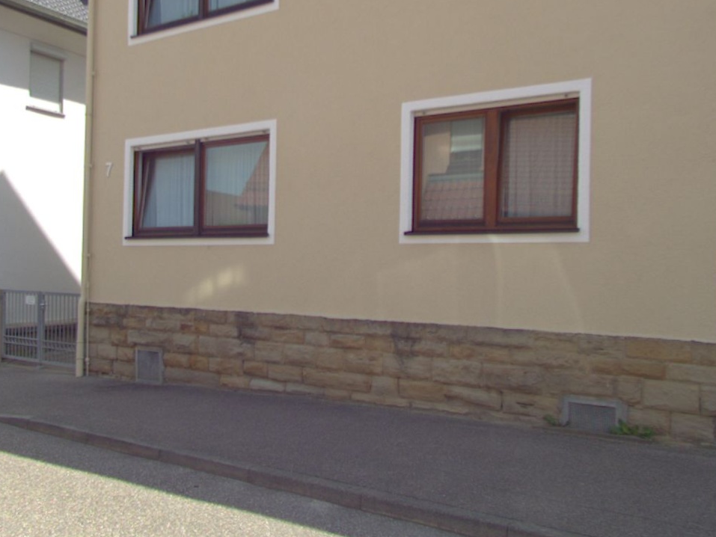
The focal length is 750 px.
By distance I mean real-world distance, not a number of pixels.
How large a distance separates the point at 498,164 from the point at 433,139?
0.93m

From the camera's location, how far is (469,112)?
7.87 m

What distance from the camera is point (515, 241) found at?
24.8ft

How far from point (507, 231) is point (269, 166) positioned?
327 cm

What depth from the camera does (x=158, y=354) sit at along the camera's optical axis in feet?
32.1

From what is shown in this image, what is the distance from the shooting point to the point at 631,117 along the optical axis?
23.1 ft

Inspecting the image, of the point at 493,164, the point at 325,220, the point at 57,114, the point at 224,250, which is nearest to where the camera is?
the point at 493,164

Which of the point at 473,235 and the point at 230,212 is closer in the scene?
the point at 473,235

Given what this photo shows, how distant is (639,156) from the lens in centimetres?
702

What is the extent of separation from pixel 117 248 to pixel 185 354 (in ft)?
6.47

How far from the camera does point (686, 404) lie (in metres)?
6.75

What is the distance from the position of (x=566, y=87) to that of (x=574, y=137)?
568mm

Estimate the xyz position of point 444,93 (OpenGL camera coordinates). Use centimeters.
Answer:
(87, 176, -794)

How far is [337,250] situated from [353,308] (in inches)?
26.3

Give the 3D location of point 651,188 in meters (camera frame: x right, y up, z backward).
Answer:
(2.51, 0.69, -6.97)

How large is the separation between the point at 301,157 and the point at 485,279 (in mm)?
2620

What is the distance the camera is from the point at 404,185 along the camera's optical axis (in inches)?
320

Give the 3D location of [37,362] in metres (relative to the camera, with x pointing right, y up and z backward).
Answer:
(-5.77, -1.66, -12.84)

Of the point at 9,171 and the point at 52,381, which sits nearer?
the point at 52,381

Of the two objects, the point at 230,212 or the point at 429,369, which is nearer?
the point at 429,369

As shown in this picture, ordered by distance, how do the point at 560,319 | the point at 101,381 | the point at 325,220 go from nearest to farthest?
the point at 560,319
the point at 325,220
the point at 101,381

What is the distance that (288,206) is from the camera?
8883 millimetres

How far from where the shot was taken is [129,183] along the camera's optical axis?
10305 millimetres
